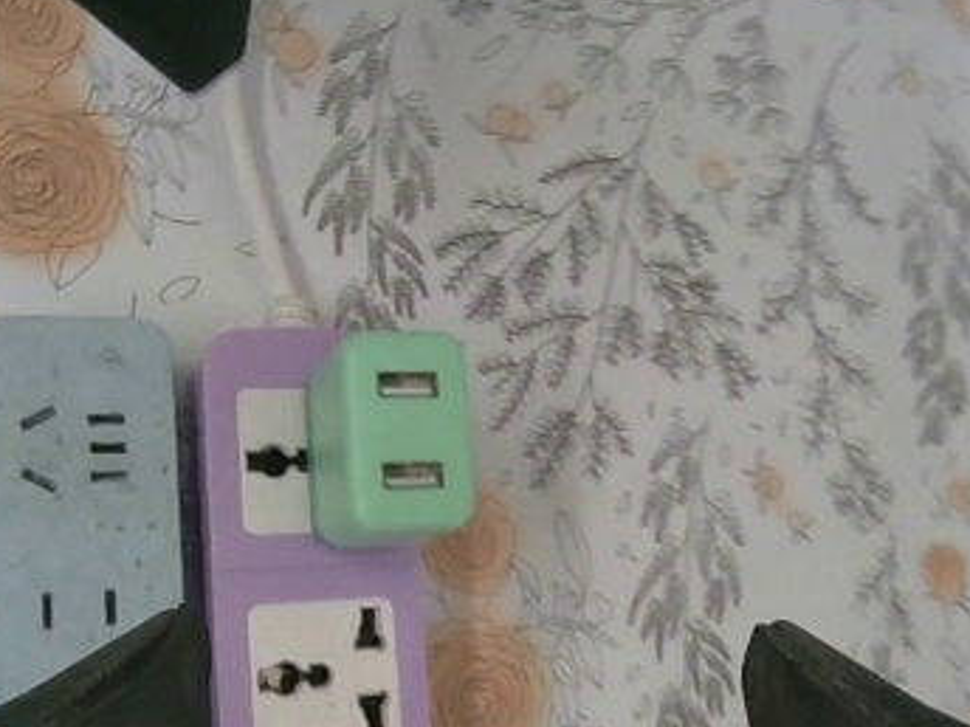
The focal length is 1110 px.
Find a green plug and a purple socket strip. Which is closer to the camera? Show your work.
Green plug: pixel (390, 477), depth ≈ 21.8 cm
Purple socket strip: pixel (322, 722), depth ≈ 25.2 cm
Depths: 21.8 < 25.2
Answer: green plug
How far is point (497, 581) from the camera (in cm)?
30.3
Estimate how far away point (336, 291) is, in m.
0.296
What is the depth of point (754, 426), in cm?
33.7
